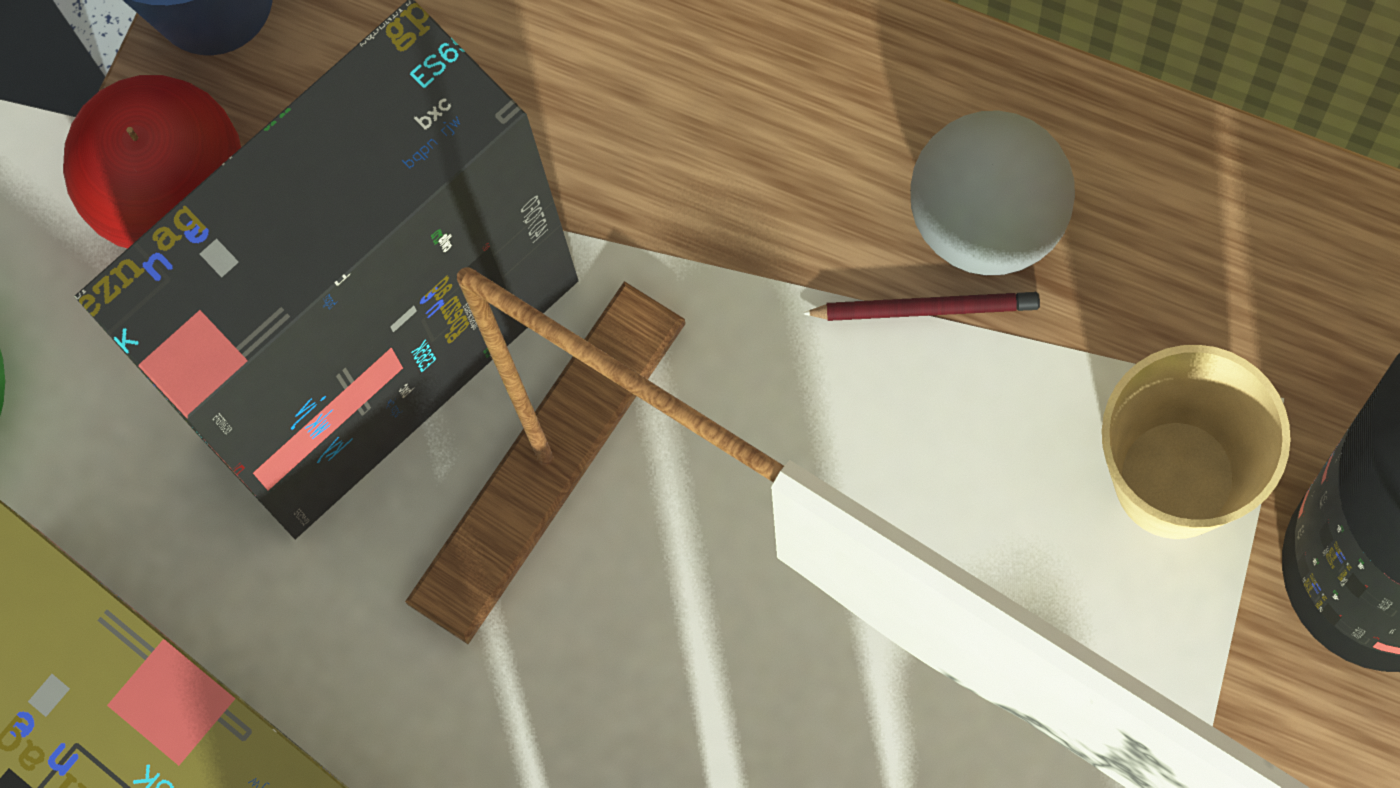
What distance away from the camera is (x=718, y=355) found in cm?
130.7

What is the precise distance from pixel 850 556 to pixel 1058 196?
28.7 cm

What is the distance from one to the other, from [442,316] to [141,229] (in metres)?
0.148

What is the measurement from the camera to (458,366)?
1.281 meters

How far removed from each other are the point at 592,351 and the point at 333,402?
0.207 meters

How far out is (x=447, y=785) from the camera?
1.270 meters

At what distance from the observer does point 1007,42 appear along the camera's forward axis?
133.4 centimetres

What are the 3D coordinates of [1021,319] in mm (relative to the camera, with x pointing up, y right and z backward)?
(31, 133, -1305)

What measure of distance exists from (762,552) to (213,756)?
239mm

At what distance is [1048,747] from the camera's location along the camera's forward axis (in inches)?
49.67

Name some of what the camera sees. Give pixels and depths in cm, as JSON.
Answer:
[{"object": "ball", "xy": [992, 192], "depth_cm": 125.0}, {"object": "pen", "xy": [927, 306], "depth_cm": 130.0}]

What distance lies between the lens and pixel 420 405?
1.283 m

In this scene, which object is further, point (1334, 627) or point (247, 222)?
point (1334, 627)

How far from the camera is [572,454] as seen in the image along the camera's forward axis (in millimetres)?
1287

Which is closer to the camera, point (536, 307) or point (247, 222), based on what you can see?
point (247, 222)

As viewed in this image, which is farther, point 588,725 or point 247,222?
point 588,725

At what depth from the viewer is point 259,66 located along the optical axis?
53.05 inches

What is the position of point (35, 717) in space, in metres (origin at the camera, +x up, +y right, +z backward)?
(-0.123, -0.253, -1.203)
